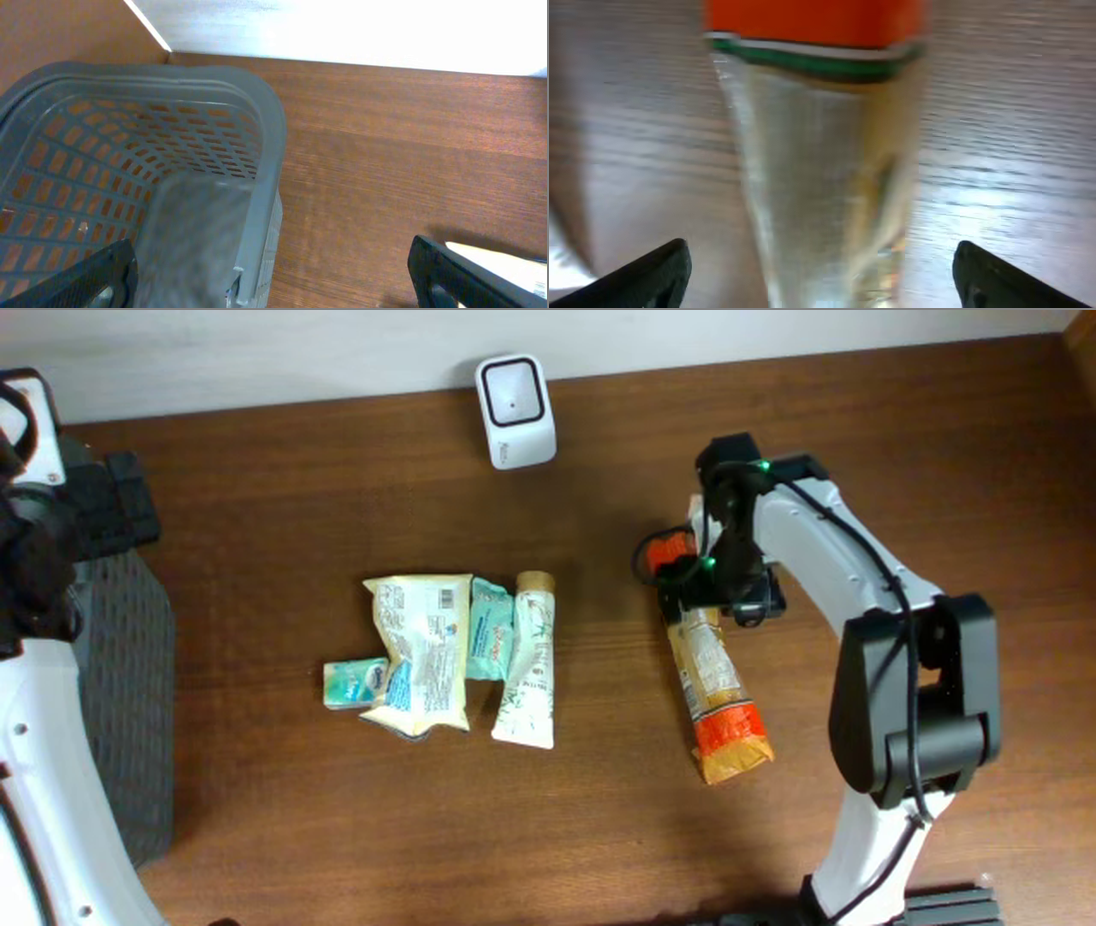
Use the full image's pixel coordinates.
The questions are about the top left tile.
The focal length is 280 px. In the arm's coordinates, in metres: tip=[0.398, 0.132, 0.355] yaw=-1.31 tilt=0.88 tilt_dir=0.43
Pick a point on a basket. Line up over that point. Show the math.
Basket: at (266, 95)
Going straight down, the gripper lands at: (322, 269)
Offset right in the picture ≈ -0.026 m
Offset up in the picture ≈ 0.129 m
Picture right, in the arm's axes = (cos(yaw), sin(yaw)) = (cos(-1.31), sin(-1.31)) = (0.258, -0.966)
Picture up, in the arm's axes = (-sin(yaw), cos(yaw)) = (0.966, 0.258)
Move = offset right · picture right + offset up · picture up = -0.026 · (0.258, -0.966) + 0.129 · (0.966, 0.258) = (0.118, 0.058) m
Goal = tip + move = (0.398, 0.132) + (0.118, 0.058) = (0.516, 0.190) m
Length of the move = √(0.118² + 0.058²) = 0.131 m
Lined up before the move (within 0.02 m)? 0.131 ≥ 0.02, so no
